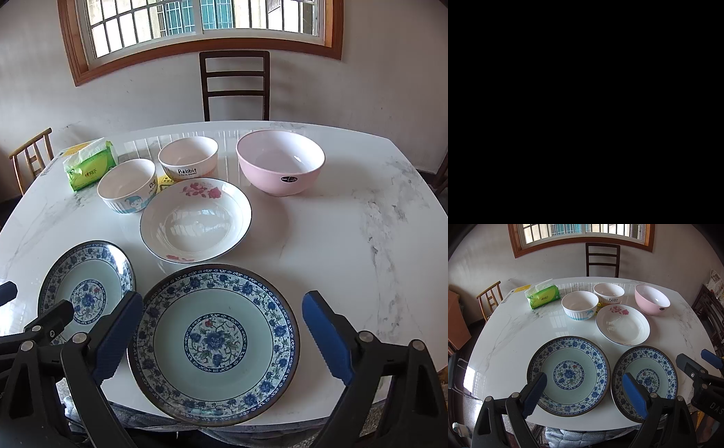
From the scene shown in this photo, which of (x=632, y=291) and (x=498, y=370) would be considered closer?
(x=498, y=370)

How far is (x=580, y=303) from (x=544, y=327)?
0.151 metres

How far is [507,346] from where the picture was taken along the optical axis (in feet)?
0.987

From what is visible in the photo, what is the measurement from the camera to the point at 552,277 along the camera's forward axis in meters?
1.004

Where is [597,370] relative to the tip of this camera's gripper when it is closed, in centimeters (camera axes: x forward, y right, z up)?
(11.0, 3.2, -2.9)

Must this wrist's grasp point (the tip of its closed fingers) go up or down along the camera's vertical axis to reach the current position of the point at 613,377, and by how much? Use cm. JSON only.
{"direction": "down", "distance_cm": 4.1}

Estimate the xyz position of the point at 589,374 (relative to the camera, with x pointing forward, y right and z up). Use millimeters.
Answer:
(241, 13, -74)

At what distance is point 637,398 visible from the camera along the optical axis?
0.073m

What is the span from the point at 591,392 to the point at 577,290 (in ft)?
1.460

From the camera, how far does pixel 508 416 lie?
0.143 ft

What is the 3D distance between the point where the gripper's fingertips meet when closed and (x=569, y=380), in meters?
0.122

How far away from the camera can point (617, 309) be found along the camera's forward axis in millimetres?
346

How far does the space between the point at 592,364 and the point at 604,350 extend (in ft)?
0.176

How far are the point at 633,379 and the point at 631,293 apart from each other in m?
0.489

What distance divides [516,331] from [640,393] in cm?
41.3

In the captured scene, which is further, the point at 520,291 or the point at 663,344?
the point at 520,291

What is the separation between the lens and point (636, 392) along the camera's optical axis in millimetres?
77

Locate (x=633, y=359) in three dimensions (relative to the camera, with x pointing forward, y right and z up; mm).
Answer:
(249, 126, -43)

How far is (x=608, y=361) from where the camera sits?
263 mm

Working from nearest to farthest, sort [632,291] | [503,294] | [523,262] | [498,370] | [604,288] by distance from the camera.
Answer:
[498,370] < [604,288] < [632,291] < [523,262] < [503,294]

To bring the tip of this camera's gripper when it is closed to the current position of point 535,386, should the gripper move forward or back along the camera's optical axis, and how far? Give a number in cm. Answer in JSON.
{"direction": "back", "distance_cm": 4.7}

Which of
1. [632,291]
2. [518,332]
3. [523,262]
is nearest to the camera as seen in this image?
[518,332]

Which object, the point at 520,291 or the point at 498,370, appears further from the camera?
the point at 520,291

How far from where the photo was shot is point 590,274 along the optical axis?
3.340ft

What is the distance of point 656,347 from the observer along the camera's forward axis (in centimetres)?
27.4

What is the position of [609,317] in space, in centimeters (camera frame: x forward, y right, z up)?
(33.7, 8.2, 8.5)

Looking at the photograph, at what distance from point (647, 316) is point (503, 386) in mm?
557
